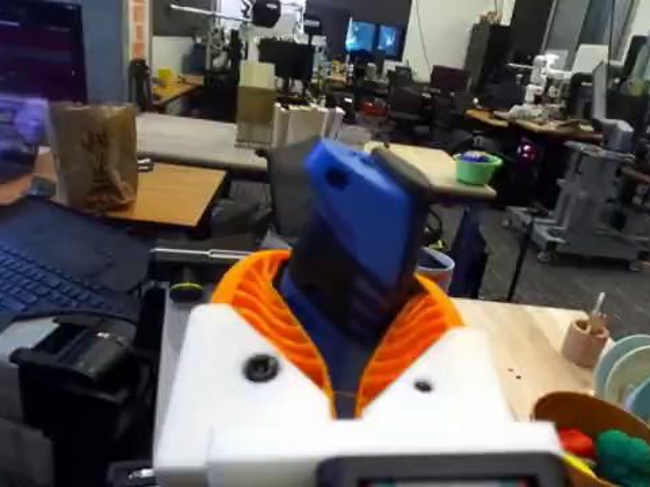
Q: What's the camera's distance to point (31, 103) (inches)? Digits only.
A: 64.0
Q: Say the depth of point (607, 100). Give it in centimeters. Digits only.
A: 411.5
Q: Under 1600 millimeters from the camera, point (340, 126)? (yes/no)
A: No.
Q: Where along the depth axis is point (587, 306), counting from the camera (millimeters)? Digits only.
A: 3197
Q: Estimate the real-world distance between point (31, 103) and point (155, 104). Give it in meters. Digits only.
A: 1.892
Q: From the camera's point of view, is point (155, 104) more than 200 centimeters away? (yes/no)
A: Yes.
